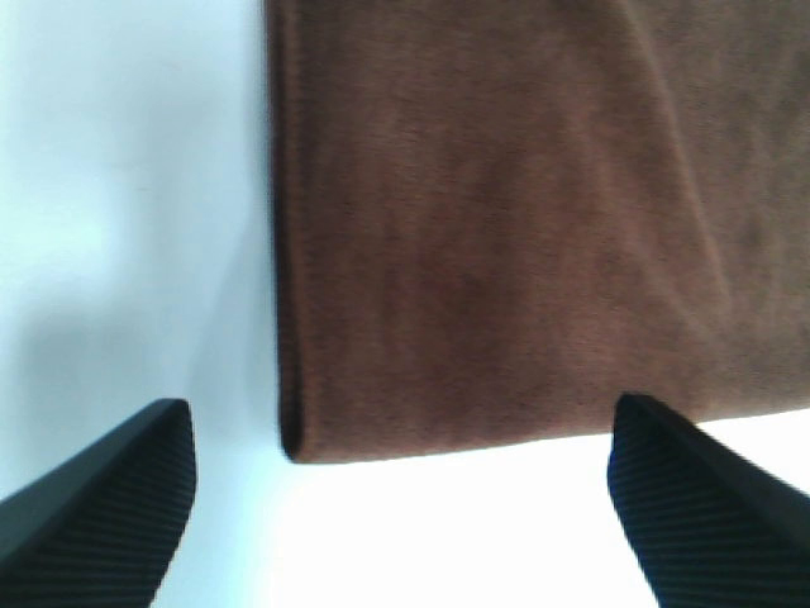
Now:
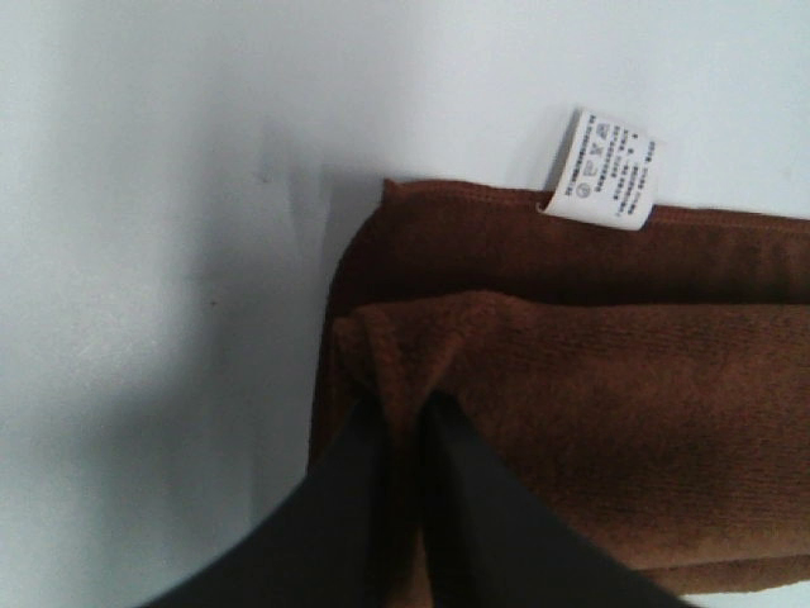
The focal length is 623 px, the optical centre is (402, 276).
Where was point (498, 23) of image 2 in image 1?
out of view
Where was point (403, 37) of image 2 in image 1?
out of view
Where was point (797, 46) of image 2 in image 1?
out of view
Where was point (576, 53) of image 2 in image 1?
out of view
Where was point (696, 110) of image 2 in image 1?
out of view
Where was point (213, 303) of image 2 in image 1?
[143, 190]
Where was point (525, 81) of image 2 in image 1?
out of view
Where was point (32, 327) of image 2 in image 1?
out of view
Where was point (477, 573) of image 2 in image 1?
on the gripper
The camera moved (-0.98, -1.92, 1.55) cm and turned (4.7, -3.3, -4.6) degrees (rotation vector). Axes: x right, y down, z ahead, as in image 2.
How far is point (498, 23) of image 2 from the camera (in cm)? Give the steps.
Match in image 1: out of view, so can't triangulate
Depth by eye ≈ 16.5 cm
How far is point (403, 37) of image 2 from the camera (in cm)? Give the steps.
Match in image 1: out of view, so can't triangulate
Depth by eye ≈ 15.7 cm
